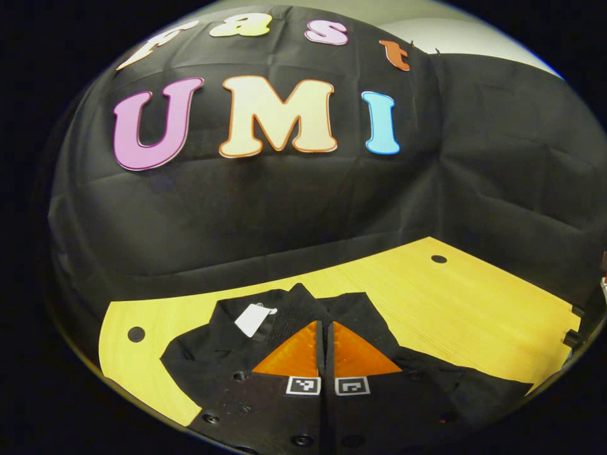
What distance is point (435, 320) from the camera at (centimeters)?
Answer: Looks like 26.7 cm.
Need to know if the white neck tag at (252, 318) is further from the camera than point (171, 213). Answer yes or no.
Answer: No.
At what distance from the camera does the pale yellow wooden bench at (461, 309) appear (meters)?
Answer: It's 0.272 m away.
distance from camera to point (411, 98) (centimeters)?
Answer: Roughly 49.0 cm.
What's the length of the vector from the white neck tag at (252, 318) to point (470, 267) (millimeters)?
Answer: About 566 mm.
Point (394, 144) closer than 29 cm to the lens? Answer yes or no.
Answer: No.
